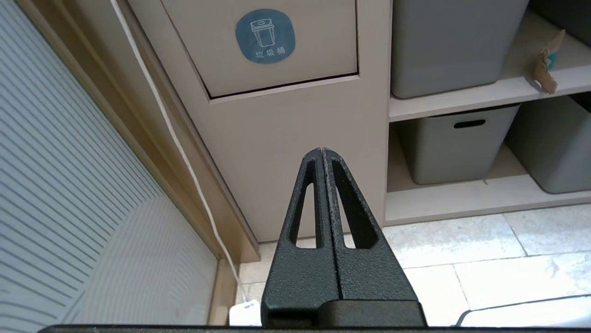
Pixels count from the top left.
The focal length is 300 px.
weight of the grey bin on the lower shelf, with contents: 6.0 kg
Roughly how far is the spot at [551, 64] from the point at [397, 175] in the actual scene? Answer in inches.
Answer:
20.1 inches
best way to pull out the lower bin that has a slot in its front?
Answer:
hook the slot and pull gently
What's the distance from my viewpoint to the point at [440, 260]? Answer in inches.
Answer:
34.7 inches
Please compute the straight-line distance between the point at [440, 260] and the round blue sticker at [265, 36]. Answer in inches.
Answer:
30.8 inches
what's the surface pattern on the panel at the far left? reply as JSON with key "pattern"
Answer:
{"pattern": "parallel ridges or stripes"}
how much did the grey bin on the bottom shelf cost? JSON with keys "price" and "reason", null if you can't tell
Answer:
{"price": null, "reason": "can't tell the price from a photo"}
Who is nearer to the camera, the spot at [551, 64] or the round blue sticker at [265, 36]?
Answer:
the round blue sticker
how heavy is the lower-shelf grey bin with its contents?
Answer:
6.0 kg
